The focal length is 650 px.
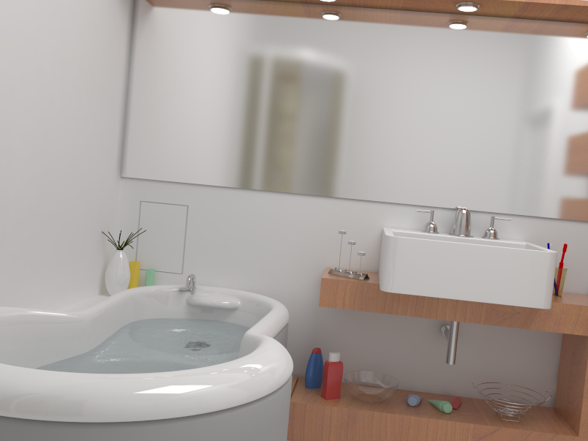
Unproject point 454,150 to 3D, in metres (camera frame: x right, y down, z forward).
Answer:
(0.74, -0.32, 2.97)

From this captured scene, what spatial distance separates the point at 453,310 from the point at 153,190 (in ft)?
4.97

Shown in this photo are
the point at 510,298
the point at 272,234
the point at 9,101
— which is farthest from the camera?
the point at 272,234

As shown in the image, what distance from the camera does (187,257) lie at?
124 inches

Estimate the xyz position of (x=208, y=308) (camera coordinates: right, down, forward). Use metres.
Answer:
(-0.39, 0.41, 3.01)

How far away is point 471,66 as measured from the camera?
2.94m

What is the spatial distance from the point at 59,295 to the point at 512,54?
2223mm

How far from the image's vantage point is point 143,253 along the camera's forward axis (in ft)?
10.4

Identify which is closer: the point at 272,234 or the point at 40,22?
the point at 40,22

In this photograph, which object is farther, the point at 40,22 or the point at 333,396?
the point at 333,396

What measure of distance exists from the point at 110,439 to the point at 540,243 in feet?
7.35

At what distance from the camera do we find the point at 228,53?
307cm

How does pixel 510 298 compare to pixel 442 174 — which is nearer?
pixel 510 298

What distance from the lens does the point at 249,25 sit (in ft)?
10.00

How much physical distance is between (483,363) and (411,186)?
888mm

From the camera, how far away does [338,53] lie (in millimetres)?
3006

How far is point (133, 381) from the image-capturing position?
1368 mm

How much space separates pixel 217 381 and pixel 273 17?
2056 millimetres

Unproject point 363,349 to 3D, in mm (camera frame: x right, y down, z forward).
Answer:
(331, 613, 3068)

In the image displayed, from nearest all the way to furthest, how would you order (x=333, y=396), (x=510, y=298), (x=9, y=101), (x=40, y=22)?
(x=9, y=101)
(x=40, y=22)
(x=510, y=298)
(x=333, y=396)

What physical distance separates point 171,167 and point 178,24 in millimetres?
676

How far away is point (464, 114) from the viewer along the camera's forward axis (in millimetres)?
2954

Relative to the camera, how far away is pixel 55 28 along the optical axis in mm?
2394
